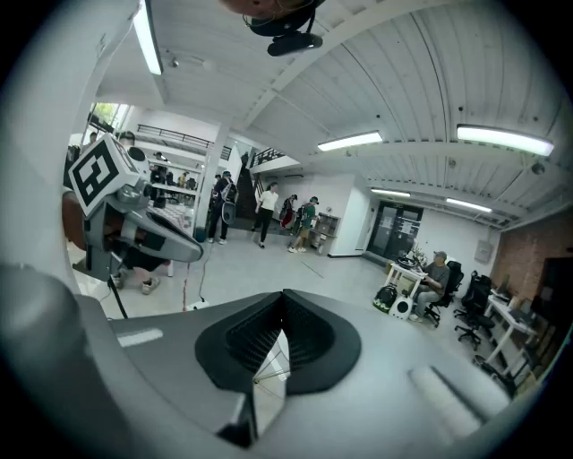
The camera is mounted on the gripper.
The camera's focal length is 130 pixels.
[INFO] 3D dist point column 251, row 277 to point column 306, row 179: 4.05m
[INFO] point column 306, row 179 vs point column 266, row 222 closest: point column 266, row 222
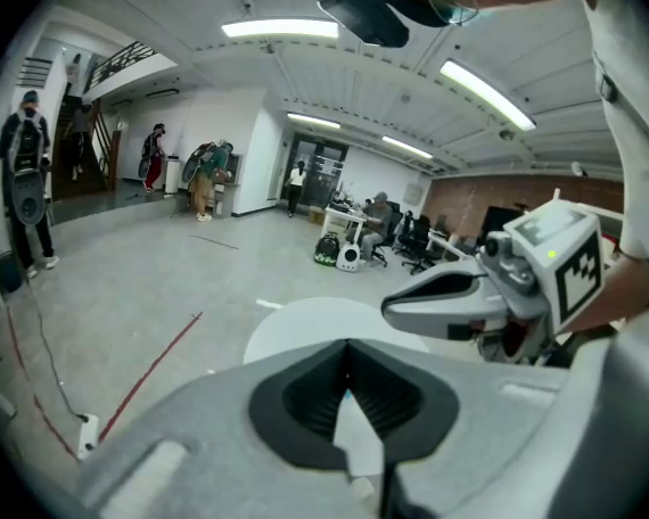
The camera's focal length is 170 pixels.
[INFO] 3D dist point column 374, row 239 to point column 235, row 225: 2.26m
